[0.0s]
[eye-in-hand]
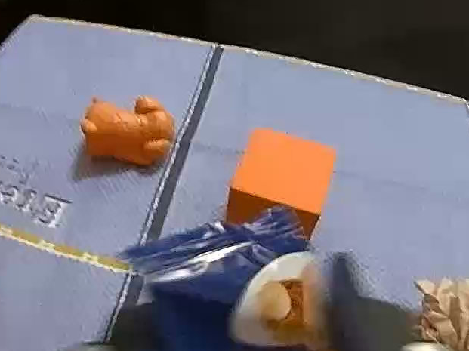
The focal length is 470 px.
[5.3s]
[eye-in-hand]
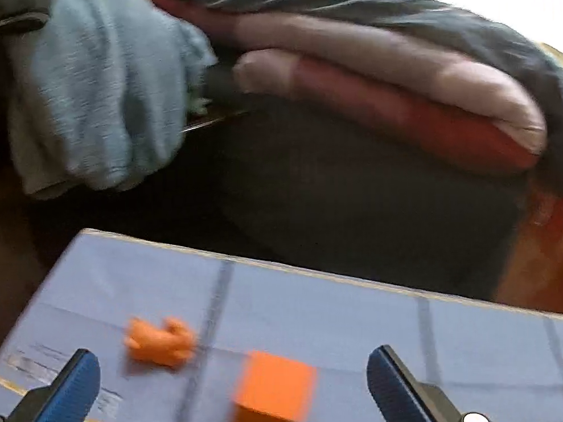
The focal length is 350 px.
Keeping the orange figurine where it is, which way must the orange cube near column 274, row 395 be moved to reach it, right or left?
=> left
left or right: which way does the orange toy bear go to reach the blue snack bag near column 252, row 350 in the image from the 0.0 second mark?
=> right
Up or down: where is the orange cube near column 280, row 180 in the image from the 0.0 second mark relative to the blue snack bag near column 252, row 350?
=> up
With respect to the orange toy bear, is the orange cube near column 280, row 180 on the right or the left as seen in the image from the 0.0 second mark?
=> right
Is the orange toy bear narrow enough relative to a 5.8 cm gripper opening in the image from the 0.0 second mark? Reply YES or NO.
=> YES
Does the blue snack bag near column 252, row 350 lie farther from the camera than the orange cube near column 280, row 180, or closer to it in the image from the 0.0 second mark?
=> closer
